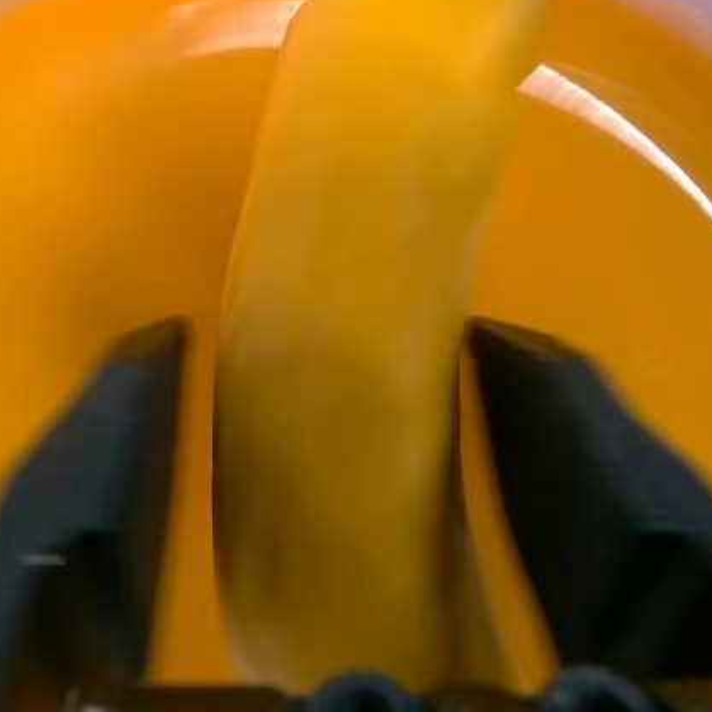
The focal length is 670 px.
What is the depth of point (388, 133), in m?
0.084
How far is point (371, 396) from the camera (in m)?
0.081
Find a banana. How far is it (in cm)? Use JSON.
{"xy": [403, 65], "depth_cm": 8.5}
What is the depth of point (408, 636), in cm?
8.1
